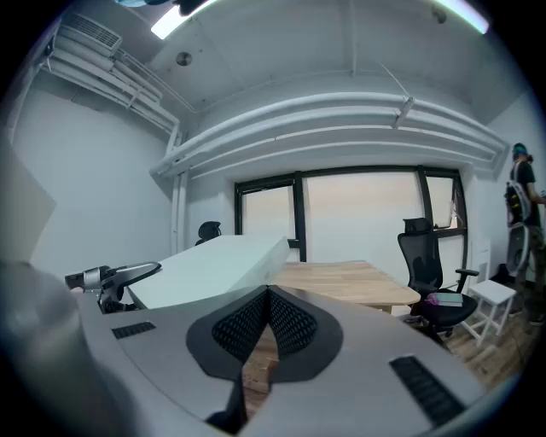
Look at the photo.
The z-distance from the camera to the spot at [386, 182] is 4 ft.
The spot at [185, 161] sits 5 ft from the camera.
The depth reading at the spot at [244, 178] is 6 ft.
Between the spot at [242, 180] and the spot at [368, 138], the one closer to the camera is the spot at [368, 138].
